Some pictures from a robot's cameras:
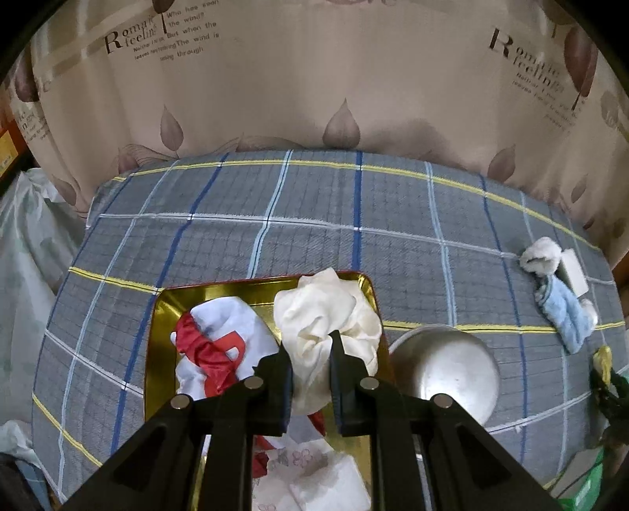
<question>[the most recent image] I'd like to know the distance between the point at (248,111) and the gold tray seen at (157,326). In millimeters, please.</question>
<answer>299 mm</answer>
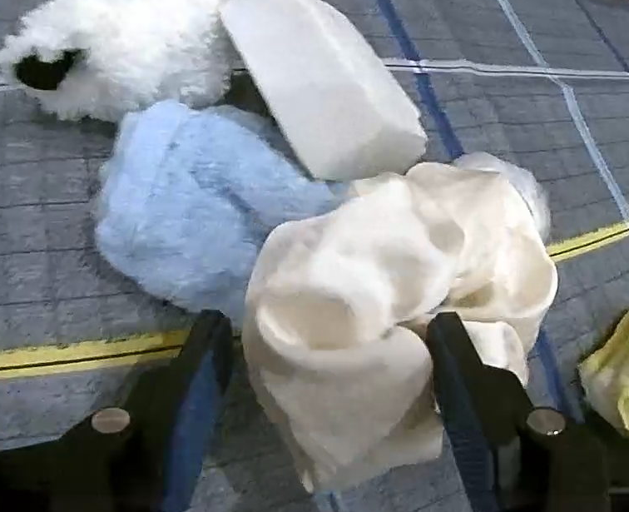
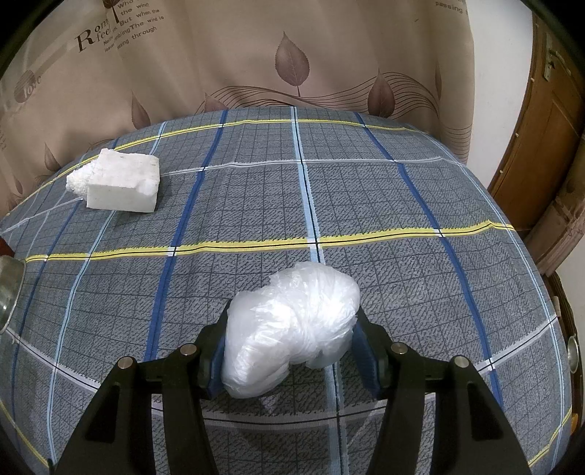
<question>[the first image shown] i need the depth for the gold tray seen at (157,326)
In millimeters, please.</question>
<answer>162 mm</answer>
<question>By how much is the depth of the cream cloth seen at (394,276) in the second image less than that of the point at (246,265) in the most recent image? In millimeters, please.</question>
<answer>28 mm</answer>
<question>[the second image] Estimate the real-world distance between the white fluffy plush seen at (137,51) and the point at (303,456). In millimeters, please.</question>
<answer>119 mm</answer>
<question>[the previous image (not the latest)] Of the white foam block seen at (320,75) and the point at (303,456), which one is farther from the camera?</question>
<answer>the white foam block seen at (320,75)</answer>
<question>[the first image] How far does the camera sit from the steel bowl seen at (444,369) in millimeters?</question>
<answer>147 mm</answer>
